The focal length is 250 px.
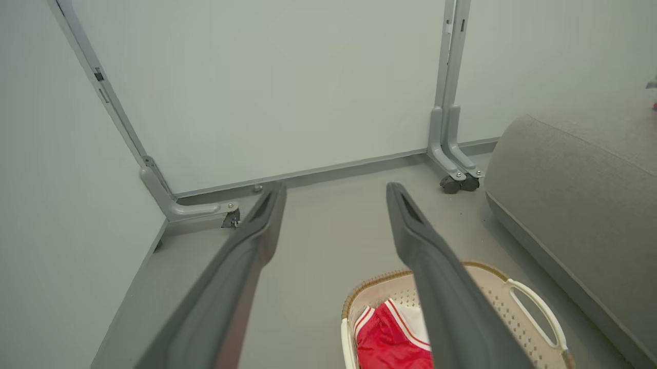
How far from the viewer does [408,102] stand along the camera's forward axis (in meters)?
0.831

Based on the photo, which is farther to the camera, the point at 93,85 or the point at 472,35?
the point at 472,35

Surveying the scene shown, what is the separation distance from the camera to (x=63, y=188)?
0.433 m

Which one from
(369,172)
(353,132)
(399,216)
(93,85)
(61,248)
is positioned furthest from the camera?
(369,172)

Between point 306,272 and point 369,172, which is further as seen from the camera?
point 369,172

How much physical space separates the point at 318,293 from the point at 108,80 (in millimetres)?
771

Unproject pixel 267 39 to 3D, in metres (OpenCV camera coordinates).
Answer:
(-0.163, -0.367, 0.661)

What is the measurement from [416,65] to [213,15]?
583 mm

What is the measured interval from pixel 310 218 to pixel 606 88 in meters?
1.242

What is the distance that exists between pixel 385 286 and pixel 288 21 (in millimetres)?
671

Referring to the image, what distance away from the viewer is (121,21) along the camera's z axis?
577mm

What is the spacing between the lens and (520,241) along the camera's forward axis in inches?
22.66

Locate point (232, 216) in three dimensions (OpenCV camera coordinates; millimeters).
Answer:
(-300, 124, 778)

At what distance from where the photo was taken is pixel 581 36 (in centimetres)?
79.4

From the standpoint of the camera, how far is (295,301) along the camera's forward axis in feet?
1.912

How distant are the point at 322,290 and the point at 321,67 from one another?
604 mm

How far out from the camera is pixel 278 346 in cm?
50.9

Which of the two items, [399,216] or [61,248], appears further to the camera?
[61,248]

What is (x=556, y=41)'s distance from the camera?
0.791m

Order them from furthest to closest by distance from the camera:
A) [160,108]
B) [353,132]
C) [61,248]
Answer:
[353,132] → [160,108] → [61,248]

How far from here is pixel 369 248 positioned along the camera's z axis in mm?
682

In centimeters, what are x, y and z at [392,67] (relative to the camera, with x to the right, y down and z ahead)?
(19.6, -33.5, 76.0)

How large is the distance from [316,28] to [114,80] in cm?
55.6
